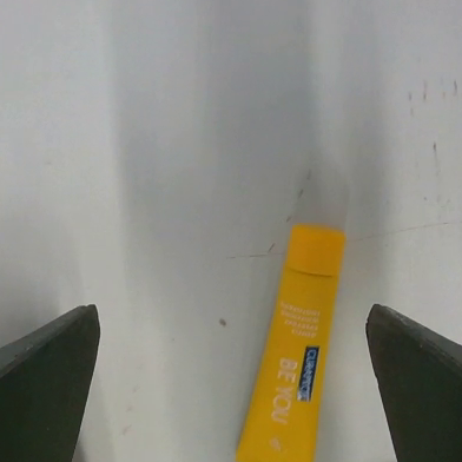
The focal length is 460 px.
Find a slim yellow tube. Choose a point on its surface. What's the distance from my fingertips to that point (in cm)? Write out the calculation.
Where the fingertips would meet: pixel (232, 316), depth ~ 14.9 cm
Slim yellow tube: pixel (279, 436), depth ~ 26.0 cm
Forward = object depth - fingertip depth = 26.0 - 14.9 = 11.1 cm
Right of the fingertips ~ 2.6 cm
Down from the fingertips ~ 8.1 cm
Straight-line distance = sqrt(forward**2 + right**2 + down**2) = sqrt(11.1**2 + 2.6**2 + 8.1**2) = 14.0 cm
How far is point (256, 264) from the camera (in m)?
0.270
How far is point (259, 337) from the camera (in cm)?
27.3
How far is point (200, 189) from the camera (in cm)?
27.7
